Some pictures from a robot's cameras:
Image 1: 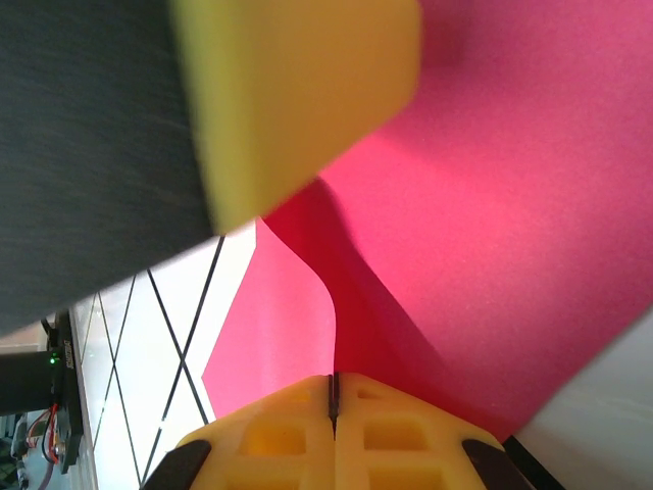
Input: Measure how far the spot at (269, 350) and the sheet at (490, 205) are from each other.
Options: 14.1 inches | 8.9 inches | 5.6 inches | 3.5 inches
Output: 3.5 inches
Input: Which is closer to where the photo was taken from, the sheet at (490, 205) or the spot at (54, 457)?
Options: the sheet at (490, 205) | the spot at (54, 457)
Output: the sheet at (490, 205)
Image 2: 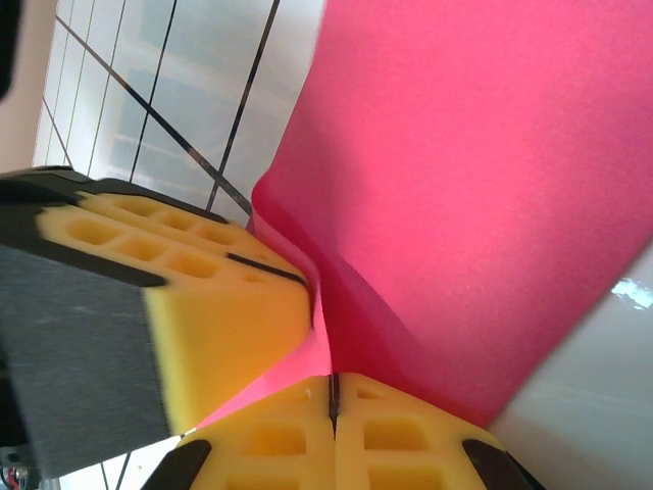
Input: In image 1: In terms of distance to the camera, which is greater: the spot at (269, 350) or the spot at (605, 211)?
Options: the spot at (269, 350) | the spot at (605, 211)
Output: the spot at (269, 350)
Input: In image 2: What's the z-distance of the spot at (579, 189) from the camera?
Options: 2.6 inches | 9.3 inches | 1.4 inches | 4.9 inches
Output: 2.6 inches
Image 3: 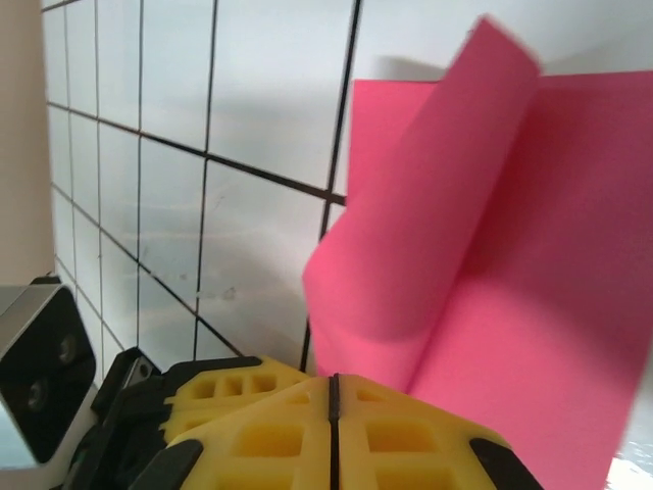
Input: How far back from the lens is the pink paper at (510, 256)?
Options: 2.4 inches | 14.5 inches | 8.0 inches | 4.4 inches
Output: 4.4 inches
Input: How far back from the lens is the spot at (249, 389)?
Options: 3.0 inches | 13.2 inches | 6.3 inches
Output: 6.3 inches
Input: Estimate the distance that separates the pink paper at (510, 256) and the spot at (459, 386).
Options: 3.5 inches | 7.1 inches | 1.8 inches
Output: 1.8 inches
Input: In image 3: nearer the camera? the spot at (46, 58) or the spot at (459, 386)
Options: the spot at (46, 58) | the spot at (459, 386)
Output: the spot at (459, 386)
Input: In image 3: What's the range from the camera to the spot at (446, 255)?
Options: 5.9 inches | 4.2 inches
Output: 4.2 inches
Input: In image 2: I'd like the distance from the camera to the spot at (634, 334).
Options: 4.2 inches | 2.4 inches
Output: 2.4 inches
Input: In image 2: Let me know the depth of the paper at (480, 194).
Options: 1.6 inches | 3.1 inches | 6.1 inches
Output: 3.1 inches
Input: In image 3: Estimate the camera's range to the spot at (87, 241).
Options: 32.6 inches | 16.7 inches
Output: 16.7 inches
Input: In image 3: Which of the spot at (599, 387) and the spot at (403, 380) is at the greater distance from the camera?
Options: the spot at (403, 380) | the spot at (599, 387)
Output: the spot at (403, 380)
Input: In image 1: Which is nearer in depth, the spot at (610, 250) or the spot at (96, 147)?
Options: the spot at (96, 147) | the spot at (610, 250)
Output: the spot at (96, 147)
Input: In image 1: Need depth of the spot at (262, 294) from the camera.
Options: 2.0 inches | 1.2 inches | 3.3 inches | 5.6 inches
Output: 5.6 inches
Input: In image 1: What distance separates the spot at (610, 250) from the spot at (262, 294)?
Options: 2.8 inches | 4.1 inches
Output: 4.1 inches
